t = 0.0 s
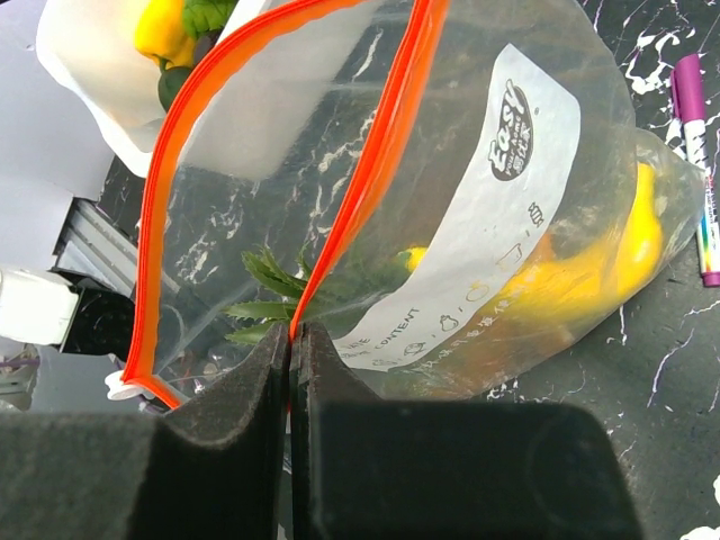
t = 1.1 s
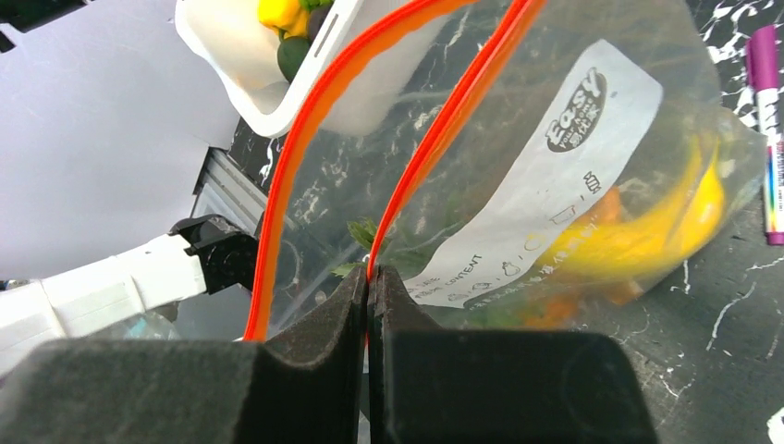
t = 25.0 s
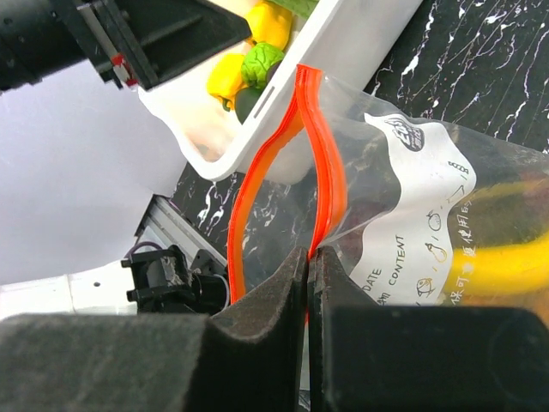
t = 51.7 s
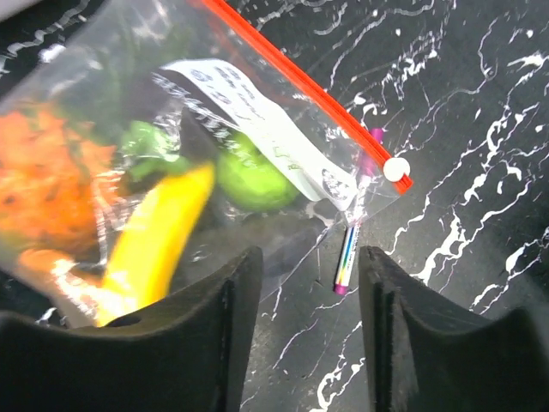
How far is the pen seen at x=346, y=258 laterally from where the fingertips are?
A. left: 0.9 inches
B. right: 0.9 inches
B
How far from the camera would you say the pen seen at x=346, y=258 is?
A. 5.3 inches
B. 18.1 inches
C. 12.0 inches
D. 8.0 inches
C
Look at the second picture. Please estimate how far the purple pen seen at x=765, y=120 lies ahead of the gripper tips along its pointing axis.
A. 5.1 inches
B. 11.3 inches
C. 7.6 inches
A
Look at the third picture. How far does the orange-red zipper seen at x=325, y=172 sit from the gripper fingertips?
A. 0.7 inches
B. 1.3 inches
B
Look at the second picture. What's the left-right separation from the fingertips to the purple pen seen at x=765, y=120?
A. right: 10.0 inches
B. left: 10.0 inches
A
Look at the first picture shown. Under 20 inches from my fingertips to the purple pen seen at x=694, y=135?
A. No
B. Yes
B
